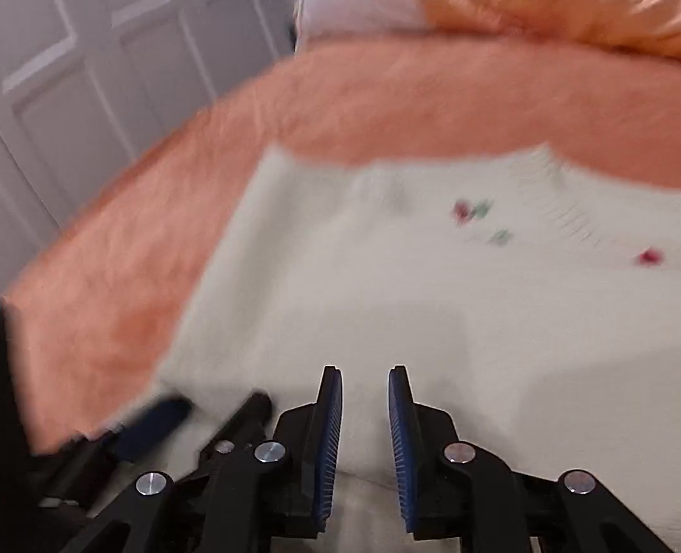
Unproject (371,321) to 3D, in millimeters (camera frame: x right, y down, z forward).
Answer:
(14, 21, 181)

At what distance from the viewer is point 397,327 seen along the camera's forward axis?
0.175m

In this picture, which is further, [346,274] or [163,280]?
[163,280]

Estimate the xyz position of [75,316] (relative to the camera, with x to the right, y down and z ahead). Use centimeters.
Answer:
(-23.3, 3.5, 28.7)

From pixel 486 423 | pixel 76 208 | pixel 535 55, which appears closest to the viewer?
pixel 486 423

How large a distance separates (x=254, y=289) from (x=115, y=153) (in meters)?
1.109

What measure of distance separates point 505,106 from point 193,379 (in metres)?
0.367

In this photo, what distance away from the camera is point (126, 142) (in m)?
1.043

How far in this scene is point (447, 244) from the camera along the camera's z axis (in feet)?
0.672

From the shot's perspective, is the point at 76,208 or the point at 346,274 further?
the point at 76,208

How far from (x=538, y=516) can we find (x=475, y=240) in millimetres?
161

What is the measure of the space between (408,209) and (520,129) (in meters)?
0.165

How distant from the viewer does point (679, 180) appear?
20.8 centimetres

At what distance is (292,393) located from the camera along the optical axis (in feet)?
0.541

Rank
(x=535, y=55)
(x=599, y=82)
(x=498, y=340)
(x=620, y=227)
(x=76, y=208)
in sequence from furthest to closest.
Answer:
(x=76, y=208)
(x=535, y=55)
(x=599, y=82)
(x=620, y=227)
(x=498, y=340)

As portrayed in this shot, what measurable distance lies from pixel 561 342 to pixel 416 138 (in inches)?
9.71

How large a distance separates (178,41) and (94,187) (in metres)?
0.572

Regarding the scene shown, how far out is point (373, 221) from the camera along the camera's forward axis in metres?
0.229

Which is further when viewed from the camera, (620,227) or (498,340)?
(620,227)

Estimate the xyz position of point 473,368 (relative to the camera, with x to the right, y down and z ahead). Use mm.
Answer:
(55, 38, 153)

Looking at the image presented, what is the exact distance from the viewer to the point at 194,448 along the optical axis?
0.167 m

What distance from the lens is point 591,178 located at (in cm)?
22.5

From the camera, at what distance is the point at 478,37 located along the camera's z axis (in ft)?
1.875
